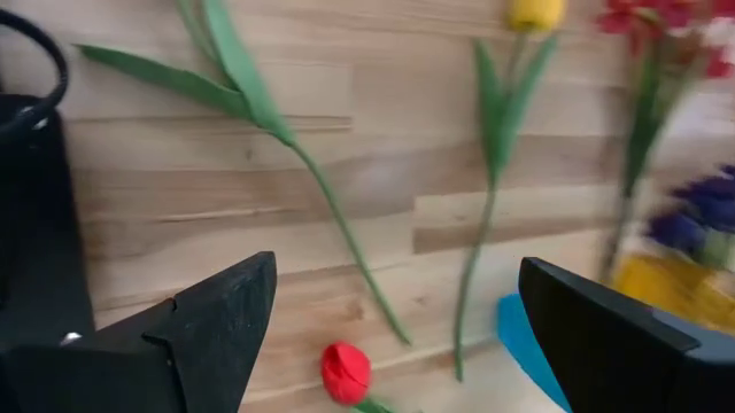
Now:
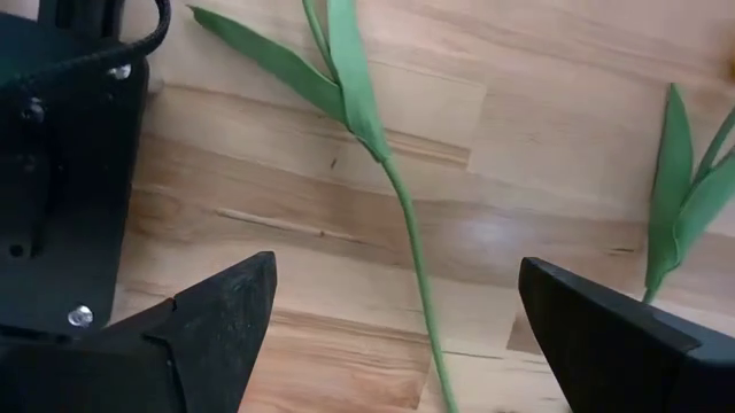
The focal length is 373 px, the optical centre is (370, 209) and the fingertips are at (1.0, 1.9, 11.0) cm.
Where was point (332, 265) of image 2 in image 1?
[271, 234]
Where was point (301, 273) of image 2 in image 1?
[248, 248]
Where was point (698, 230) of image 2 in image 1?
[514, 135]
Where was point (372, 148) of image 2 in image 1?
[281, 137]
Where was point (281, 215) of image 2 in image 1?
[216, 207]
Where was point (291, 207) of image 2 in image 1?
[222, 198]
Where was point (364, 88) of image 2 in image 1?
[261, 89]
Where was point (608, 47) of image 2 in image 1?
[429, 18]
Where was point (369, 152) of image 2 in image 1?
[278, 140]
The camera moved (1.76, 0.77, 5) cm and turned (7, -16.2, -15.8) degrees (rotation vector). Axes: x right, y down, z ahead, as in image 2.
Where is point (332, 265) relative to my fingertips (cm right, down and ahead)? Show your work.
Match in image 1: (271, 234)
Lens distortion: small
Without the rotation = (271, 234) rotated by (-7, 16.2, 15.8) degrees = (368, 265)
Disparity in x = 368 - 332 = 36 px
Pixels from centre = 368 - 370 = -2 px
Depth = (focal length * move right - pixels from centre * move ahead) / disparity = (373 * 1.76 - (-2) * 5) / 36 = (656.48 - (-10)) / 36 = 666.48 / 36 = 18.5 cm
Right of the camera = (x - centre x) * depth / focal length = (332 - 370) * 18.5 / 373 = -1.9 cm
Down from the camera = (y - centre y) * depth / focal length = (265 - 209) * 18.5 / 373 = 2.8 cm
Offset = (right, down, depth) - fingertips = (-1.9, 2.8, 18.5) - (1.0, 1.9, 11.0) = (-2.9, 0.9, 7.5) cm
Between the fingers? no
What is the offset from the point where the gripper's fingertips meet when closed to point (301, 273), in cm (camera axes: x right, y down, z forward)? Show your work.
Match in image 1: (248, 248)
Lens distortion: small
Without the rotation = (248, 248) rotated by (-7, 16.2, 15.8) degrees = (344, 272)
Disparity in x = 344 - 301 = 43 px
Pixels from centre = 344 - 370 = -26 px
Depth = (focal length * move right - pixels from centre * move ahead) / disparity = (373 * 1.76 - (-26) * 5) / 43 = (656.48 - (-130)) / 43 = 786.48 / 43 = 18.3 cm
Right of the camera = (x - centre x) * depth / focal length = (301 - 370) * 18.3 / 373 = -3.4 cm
Down from the camera = (y - centre y) * depth / focal length = (273 - 209) * 18.3 / 373 = 3.1 cm
Offset = (right, down, depth) - fingertips = (-3.4, 3.1, 18.3) - (1.0, 1.9, 11.0) = (-4.4, 1.2, 7.3) cm
Between the fingers? no
